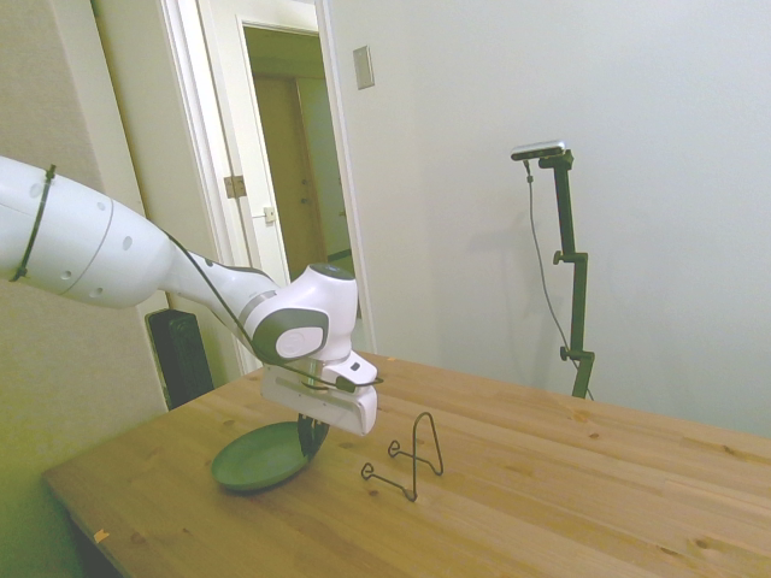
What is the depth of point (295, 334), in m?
0.618
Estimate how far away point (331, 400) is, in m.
0.737
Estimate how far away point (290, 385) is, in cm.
75.9
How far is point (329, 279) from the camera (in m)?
0.652
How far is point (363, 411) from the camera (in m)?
0.711
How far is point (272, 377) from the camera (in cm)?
76.5
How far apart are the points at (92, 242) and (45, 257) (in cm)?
3.8
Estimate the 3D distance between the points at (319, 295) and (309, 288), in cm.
1.8
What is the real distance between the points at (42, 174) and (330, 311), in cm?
35.8
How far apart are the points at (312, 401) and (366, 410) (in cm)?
9.7
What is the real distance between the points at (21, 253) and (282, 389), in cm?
43.5
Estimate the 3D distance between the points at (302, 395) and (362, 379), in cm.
11.4
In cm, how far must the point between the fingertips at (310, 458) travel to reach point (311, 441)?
4.6
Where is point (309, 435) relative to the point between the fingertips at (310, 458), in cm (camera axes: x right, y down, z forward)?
0.2, -4.8, -2.8
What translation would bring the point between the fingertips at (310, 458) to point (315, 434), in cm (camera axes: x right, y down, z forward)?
1.3, -5.2, -3.4
